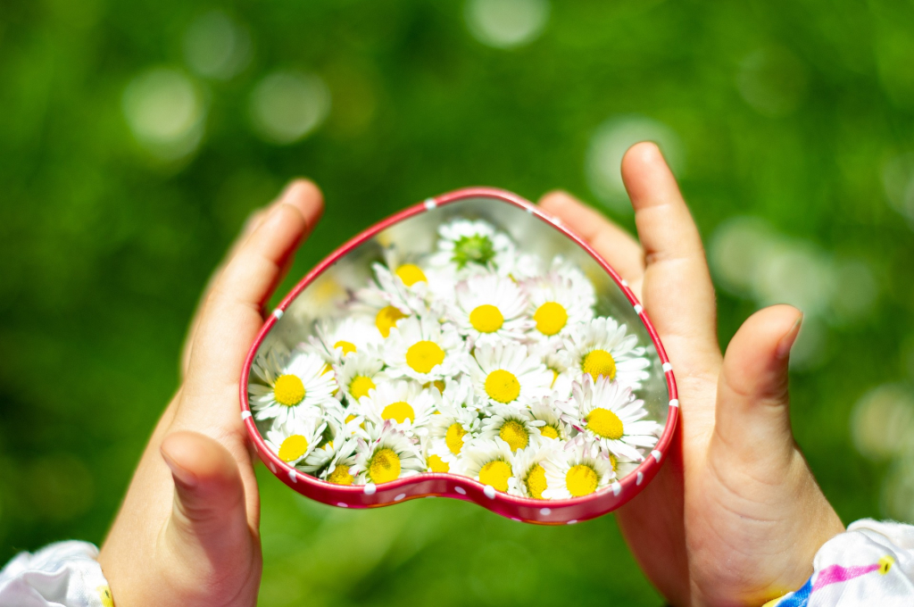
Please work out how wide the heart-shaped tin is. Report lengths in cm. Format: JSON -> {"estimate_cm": 10.7}
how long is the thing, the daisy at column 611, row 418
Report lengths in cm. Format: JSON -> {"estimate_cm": 2.4}
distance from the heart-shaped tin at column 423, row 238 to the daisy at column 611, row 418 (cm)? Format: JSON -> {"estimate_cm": 7.7}
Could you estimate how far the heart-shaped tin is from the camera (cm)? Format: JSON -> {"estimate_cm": 29.3}
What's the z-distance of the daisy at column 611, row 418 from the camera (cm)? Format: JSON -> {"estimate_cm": 25.2}
